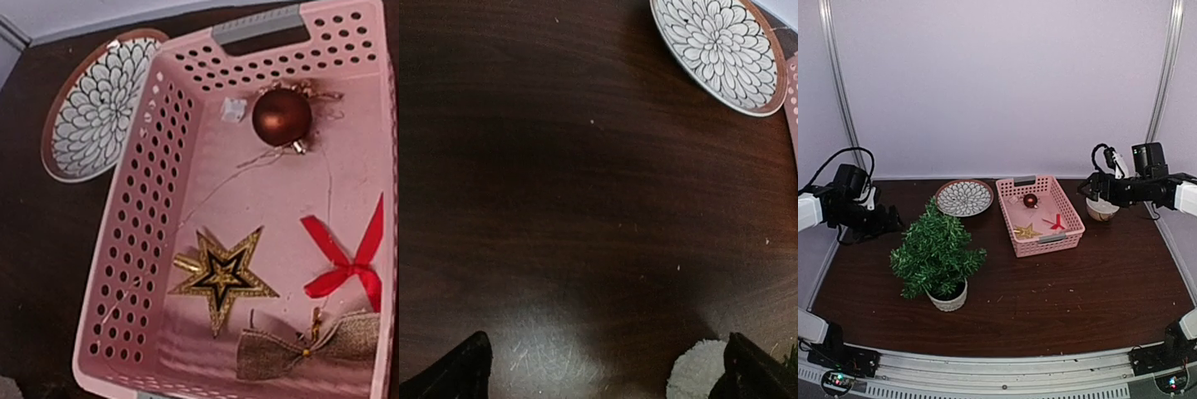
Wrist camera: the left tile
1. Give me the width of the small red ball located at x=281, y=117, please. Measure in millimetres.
49mm
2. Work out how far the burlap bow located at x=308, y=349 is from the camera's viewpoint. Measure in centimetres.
28.6cm
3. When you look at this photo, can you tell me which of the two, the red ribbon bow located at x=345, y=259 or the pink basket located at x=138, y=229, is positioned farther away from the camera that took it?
the pink basket
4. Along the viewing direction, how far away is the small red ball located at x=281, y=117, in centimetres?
33.6cm
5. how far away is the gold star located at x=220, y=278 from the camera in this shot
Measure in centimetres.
34.3cm
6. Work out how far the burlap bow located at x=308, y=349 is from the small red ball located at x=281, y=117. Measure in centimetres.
17.4cm
